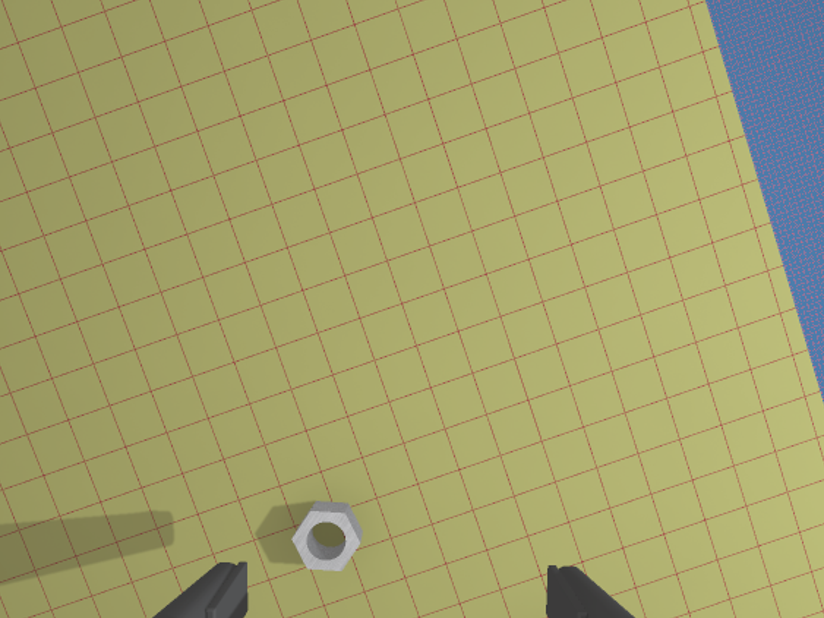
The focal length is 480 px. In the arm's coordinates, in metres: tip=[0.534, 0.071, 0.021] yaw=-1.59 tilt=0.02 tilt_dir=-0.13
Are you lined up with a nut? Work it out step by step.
Nut: at (322, 552)
Spot straight below the gripper: (398, 482)
Gap right in the image ≈ -0.033 m
Gap up in the image ≈ -0.031 m
Image right, in the arm's axes = (cos(yaw), sin(yaw)) = (cos(-1.59), sin(-1.59)) = (-0.019, -1.000)
Image up, in the arm's axes = (-sin(yaw), cos(yaw)) = (1.000, -0.019)
Move = gap right × image right + gap up × image up = -0.033 × (-0.019, -1.000) + (-0.031) × (1.000, -0.019) = (-0.030, 0.034) m
Target = tip + move = (0.534, 0.071) + (-0.030, 0.034) = (0.504, 0.105) m
Length of the move = √((-0.030)² + 0.034²) = 0.045 m
Lined up (within 0.02 m)? 0.045 ≥ 0.02, so no
